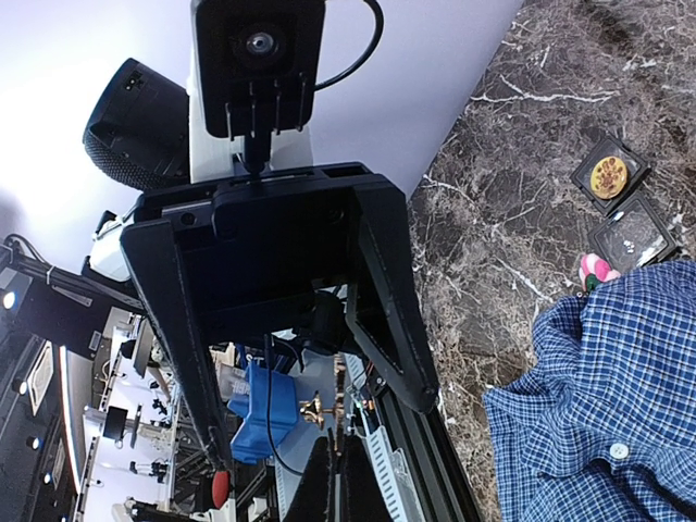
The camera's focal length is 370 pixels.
To point my fingers straight at the white button, up or down in my image? Tell me briefly.
Answer: Down.
The white button is how far from the camera? (Unit: centimeters) Answer in a sentence.
Answer: Its depth is about 16.1 cm.
What is the distance that the fingertips are from the shirt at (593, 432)? (Unit: centimeters) Tell me briefly.
Answer: My estimate: 15.4 cm.
How much do the fingers need to go left or right to get in line with the white button? (Unit: centimeters) Answer in a sentence.
Answer: That's 17.3 cm to the right.
